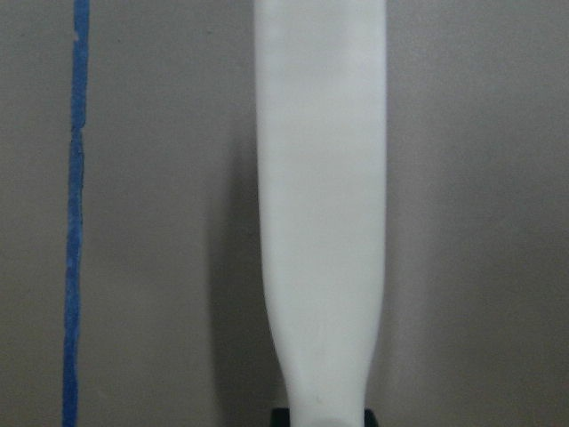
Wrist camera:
**Less than 10 cm between the lens and the surface at 473,235?**
no

**Estimate how far the surface at 204,44 lies from the surface at 135,204 in the physical scene. I need it in centimetres.**
about 10.8 cm

**how far away is the surface at 459,406 from the camera in this shot
I need it in centimetres.**
about 25.0 cm

**What depth does the camera see the surface at 482,341 at? I need it in centimetres.**
about 25.0 cm

**What's the depth of the surface at 483,125 in this frame? I need it in centimetres.**
about 25.1 cm

**How far is the surface at 228,92 from me, looking through this camera? I need it in centimetres.**
about 25.5 cm

**What's the distance between the surface at 483,125 and the surface at 482,341? I need it in centimetres.**
about 13.1 cm

**How long would a straight line from the surface at 473,235 to the surface at 459,406 be? I need it in centimetres.**
about 10.4 cm

